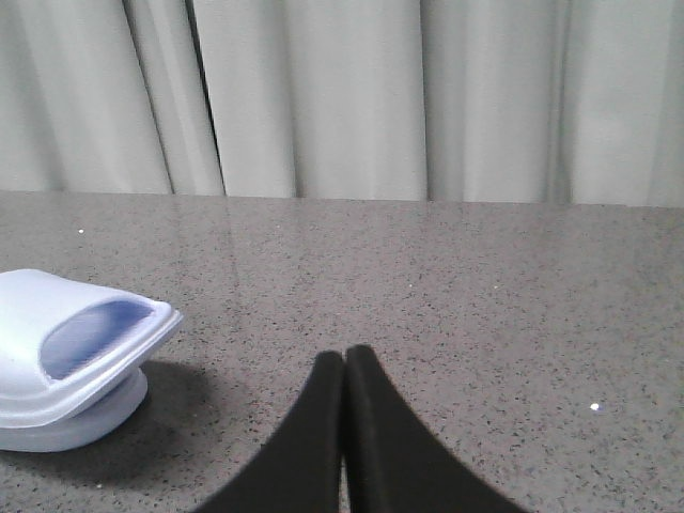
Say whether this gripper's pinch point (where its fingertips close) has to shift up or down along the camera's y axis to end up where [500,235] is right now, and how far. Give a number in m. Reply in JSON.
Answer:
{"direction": "up", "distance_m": 0.042}

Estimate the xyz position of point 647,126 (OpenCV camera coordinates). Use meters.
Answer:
(0.329, -0.130, 0.577)

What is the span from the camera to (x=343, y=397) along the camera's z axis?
0.299 feet

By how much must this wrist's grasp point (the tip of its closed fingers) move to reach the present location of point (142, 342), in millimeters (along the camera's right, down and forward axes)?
(-110, 20, 164)

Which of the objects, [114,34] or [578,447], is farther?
[114,34]

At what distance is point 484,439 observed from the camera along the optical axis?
0.31 metres

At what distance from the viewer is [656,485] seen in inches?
10.86

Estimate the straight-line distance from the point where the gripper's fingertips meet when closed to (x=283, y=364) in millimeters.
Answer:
270

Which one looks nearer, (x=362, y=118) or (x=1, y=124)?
(x=362, y=118)

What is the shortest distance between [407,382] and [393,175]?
342mm

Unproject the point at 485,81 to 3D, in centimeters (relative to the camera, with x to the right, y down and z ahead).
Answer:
(15.5, -18.1, 58.2)

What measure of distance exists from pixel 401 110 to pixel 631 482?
443mm

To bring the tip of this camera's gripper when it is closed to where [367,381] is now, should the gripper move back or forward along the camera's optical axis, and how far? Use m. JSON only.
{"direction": "back", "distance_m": 0.022}

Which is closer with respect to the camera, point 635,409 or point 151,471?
point 151,471

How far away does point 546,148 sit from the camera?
2.014 feet

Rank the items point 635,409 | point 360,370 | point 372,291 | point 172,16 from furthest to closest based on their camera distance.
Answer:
point 172,16, point 372,291, point 635,409, point 360,370

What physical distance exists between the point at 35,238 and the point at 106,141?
16.9cm

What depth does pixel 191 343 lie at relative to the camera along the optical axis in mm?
406

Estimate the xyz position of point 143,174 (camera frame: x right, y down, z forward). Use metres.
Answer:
(-0.271, -0.095, 0.704)

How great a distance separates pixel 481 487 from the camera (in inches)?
2.54

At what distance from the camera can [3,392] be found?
25.2 centimetres

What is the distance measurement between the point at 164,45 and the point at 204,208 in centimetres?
19.7

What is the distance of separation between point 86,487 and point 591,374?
12.53 inches

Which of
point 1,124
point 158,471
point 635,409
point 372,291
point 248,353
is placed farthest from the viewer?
point 1,124

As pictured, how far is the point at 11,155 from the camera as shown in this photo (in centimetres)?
72.5

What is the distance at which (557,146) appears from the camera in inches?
24.21

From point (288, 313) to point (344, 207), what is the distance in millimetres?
233
